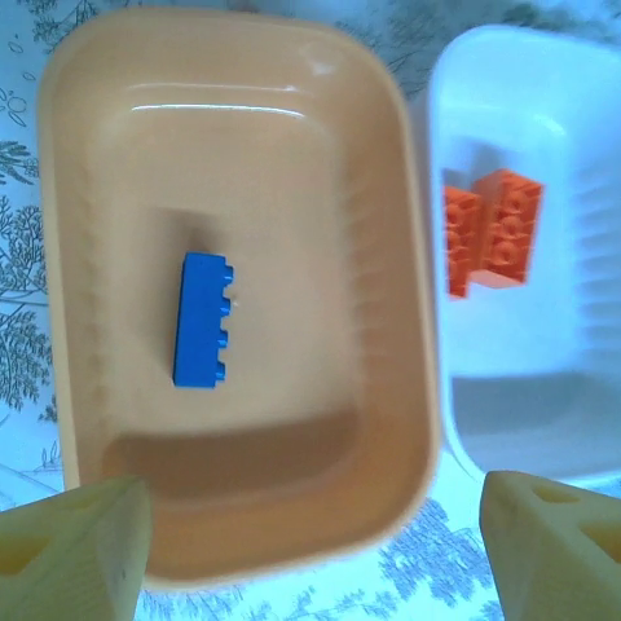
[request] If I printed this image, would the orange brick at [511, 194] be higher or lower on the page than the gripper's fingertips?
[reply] Higher.
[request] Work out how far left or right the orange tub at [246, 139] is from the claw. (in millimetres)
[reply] Left: 37 mm.
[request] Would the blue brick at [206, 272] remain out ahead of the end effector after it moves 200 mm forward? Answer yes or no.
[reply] No.
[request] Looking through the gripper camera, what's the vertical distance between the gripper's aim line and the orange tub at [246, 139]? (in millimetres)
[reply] Up: 36 mm.
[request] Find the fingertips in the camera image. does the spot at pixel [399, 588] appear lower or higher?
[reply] Lower.
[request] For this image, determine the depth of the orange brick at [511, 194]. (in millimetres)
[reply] 297 mm.
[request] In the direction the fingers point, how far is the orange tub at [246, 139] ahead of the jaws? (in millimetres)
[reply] 225 mm.
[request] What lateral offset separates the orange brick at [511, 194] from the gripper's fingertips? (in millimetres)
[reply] Right: 118 mm.
